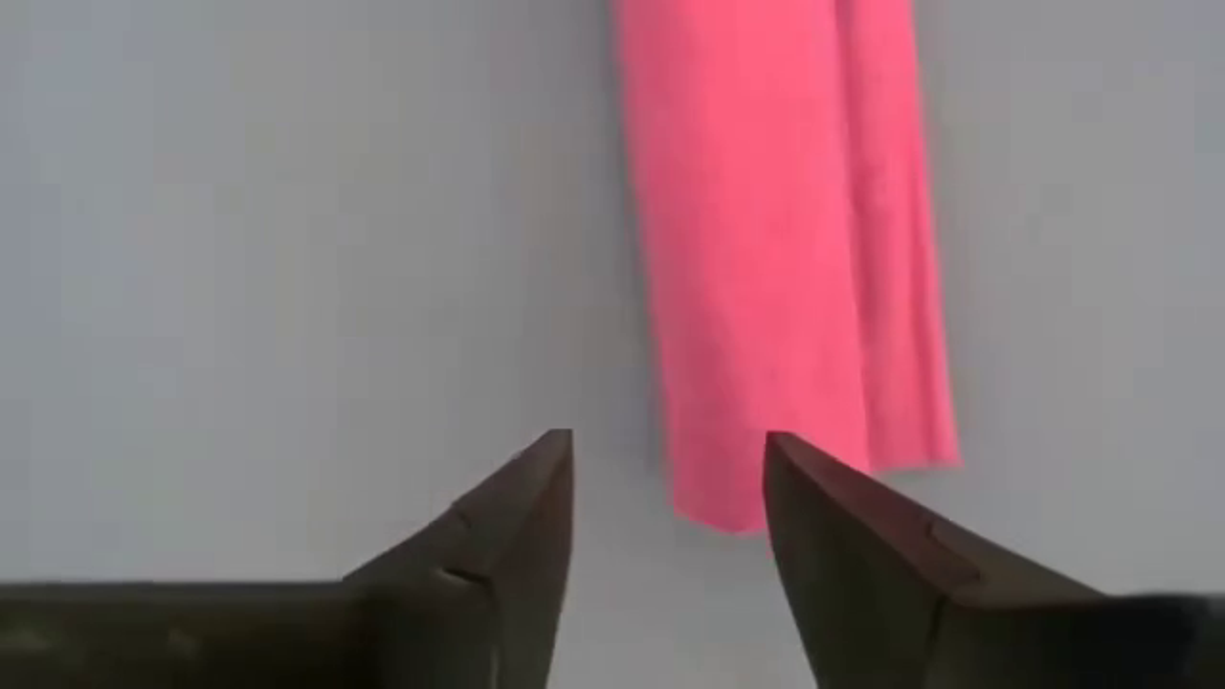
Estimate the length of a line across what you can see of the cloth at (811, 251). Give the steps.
Actual size ≈ 6.3 cm
Opposite edges: (648, 269), (934, 239)
Size in the image = √((934 − 648)² + (269 − 239)²) = 288 px
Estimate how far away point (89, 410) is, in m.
0.17
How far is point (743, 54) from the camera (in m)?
0.12
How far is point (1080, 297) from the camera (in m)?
0.14
